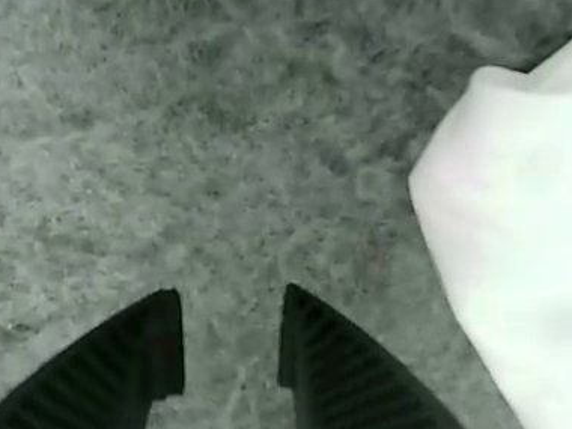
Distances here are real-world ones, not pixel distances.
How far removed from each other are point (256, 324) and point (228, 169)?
0.043 m

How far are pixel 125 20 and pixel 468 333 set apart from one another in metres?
0.109

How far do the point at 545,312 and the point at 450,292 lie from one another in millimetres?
21

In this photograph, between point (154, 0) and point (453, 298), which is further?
point (453, 298)

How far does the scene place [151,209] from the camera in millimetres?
157

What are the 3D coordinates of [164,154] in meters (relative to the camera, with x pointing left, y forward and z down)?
(0.027, 0.152, -0.014)

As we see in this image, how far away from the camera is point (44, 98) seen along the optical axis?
0.472 ft

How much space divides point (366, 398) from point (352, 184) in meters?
0.069

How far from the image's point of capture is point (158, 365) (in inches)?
4.70

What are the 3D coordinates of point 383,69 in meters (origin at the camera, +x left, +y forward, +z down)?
(-0.021, 0.149, -0.031)

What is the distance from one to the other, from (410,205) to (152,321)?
2.87 inches

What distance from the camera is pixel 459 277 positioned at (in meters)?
0.163

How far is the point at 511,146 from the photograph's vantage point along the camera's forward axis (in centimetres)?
14.7

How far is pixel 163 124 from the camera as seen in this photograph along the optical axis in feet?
0.490

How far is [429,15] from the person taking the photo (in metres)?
0.146

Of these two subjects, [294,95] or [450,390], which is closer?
[294,95]

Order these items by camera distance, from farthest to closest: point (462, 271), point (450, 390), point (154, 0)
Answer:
point (450, 390)
point (462, 271)
point (154, 0)

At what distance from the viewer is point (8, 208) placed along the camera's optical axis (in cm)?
15.3

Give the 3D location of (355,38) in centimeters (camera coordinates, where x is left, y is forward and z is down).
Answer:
(-1.5, 14.6, -3.7)

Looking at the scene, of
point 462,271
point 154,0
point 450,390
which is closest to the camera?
point 154,0

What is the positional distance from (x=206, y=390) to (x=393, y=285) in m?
0.057

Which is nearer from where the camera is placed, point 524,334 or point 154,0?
point 154,0

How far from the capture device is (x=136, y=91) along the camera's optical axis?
0.145 metres
